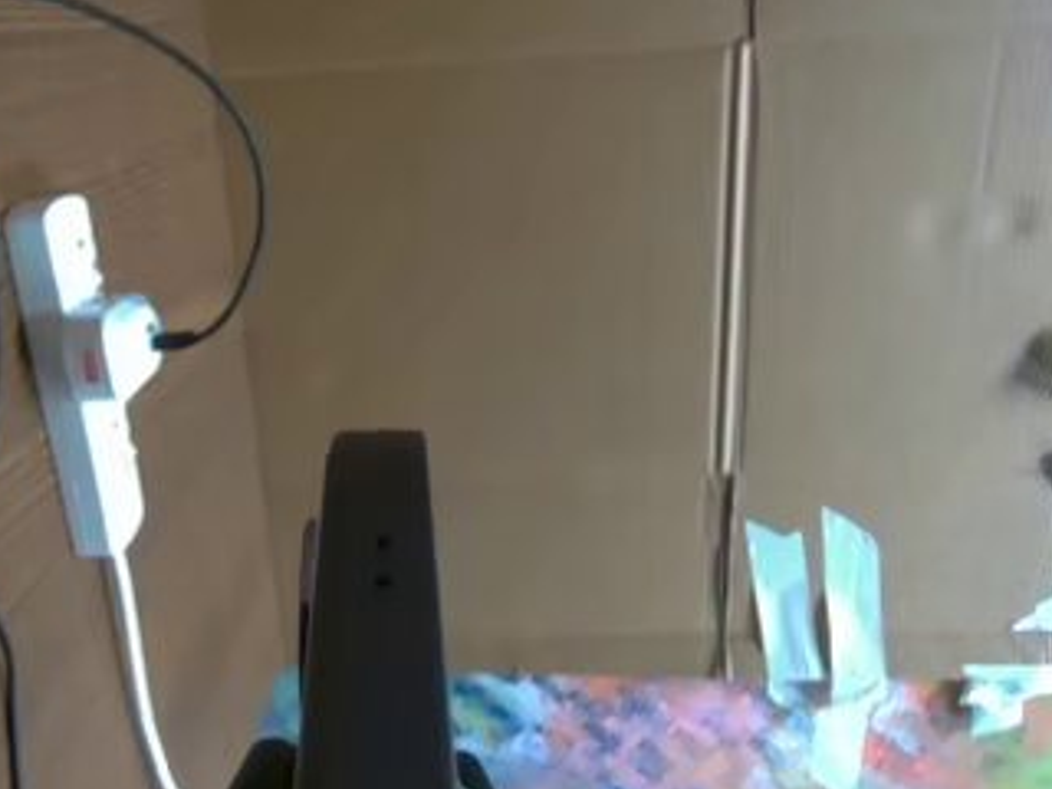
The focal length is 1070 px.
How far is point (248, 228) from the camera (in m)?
0.94
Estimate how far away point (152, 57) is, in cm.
77.0
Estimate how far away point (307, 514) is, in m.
1.04
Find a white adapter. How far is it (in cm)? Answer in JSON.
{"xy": [90, 330], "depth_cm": 55.7}
